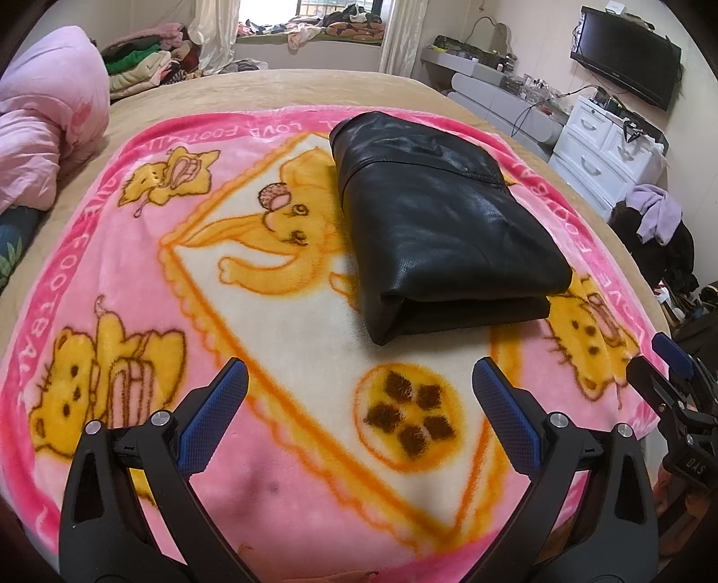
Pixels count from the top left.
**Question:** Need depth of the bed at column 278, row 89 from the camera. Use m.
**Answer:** 0.800 m

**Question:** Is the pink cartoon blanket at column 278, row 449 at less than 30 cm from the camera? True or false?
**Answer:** true

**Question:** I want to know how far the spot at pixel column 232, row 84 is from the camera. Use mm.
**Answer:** 889 mm

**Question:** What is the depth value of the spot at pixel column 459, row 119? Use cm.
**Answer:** 78.1 cm

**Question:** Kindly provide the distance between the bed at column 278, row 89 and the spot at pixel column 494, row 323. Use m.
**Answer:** 1.034 m

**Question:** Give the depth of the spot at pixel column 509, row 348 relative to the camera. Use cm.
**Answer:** 24.1 cm

